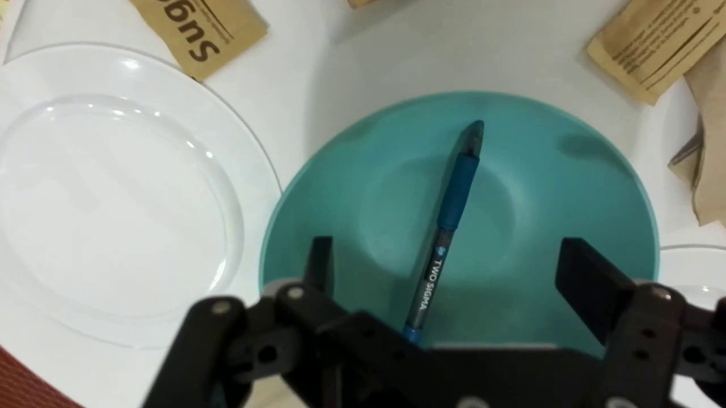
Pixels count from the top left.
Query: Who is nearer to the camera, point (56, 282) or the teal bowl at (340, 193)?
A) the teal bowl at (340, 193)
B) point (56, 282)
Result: A)
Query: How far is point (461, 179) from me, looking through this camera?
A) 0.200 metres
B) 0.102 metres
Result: A)
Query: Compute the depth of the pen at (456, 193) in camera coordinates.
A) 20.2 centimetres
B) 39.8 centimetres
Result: A)
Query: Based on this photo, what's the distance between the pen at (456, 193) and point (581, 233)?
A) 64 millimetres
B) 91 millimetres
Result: A)
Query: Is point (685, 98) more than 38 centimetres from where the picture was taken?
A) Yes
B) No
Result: B)
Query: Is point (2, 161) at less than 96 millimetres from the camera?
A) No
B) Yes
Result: A)
